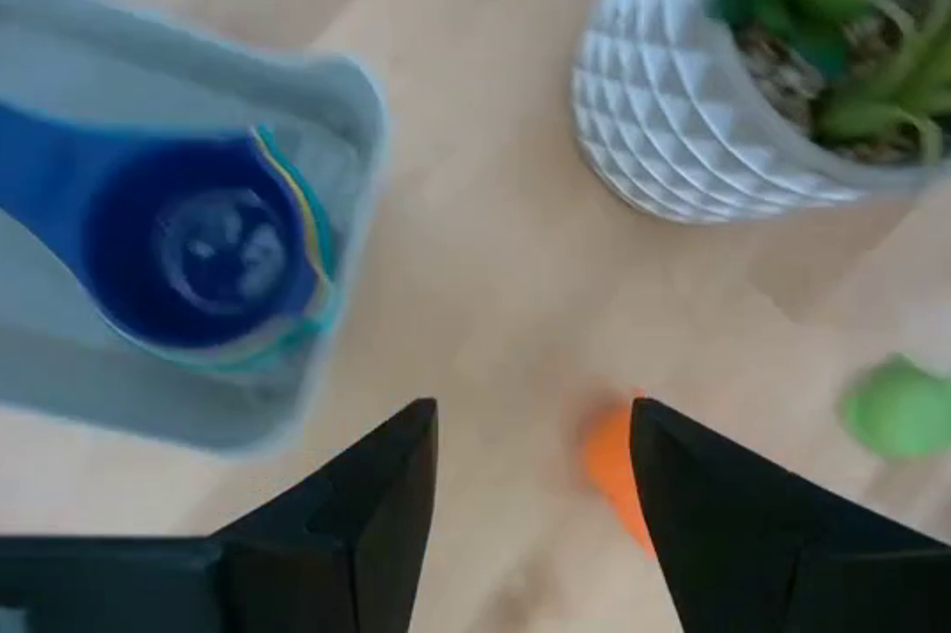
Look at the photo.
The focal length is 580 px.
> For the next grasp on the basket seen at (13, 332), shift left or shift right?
left
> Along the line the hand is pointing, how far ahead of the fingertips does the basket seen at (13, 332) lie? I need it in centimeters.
approx. 12.3 centimeters
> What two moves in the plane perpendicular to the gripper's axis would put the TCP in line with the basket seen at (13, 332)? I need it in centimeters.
left by 20.4 centimeters and down by 3.0 centimeters
